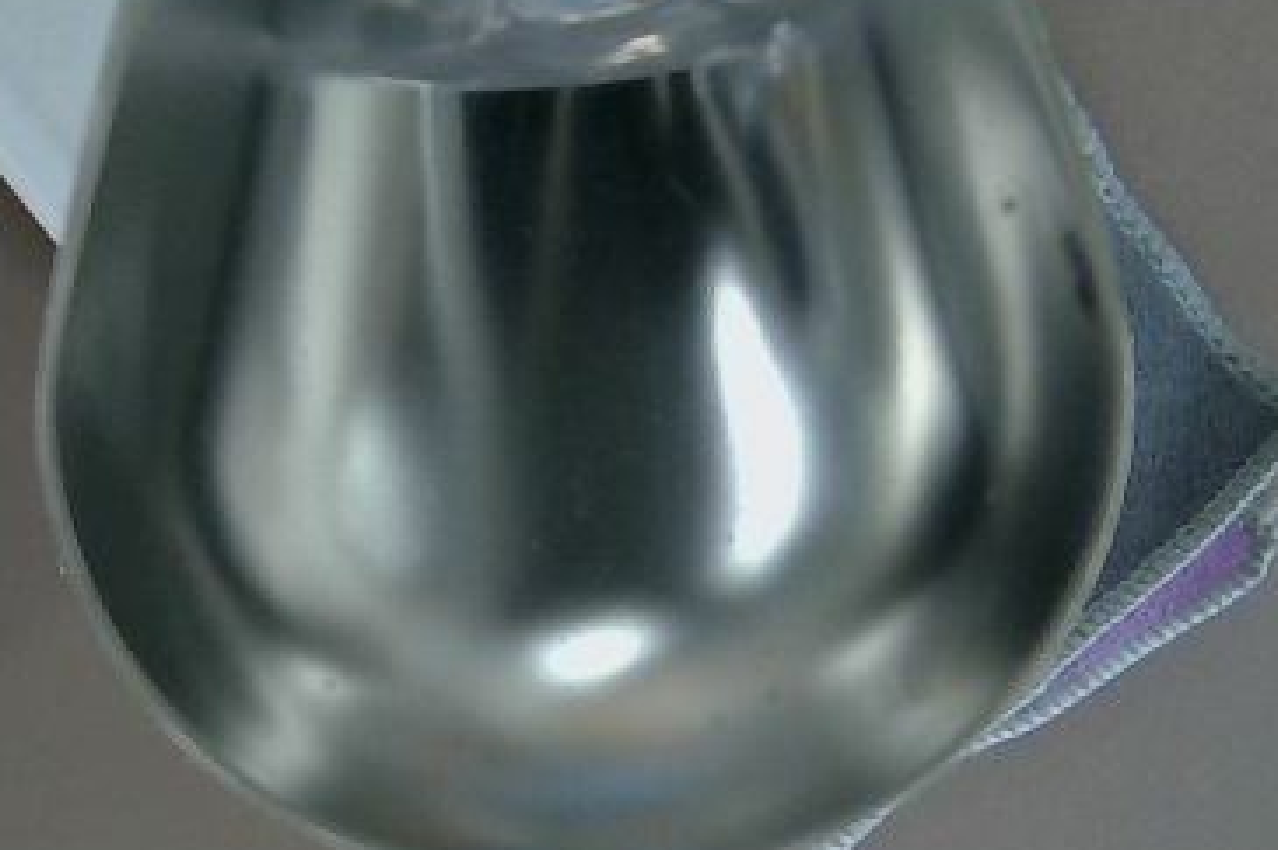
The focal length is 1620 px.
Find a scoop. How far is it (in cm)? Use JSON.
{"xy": [582, 428], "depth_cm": 12.8}
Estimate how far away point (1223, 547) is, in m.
0.314
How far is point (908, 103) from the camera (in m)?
0.167
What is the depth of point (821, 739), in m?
0.131
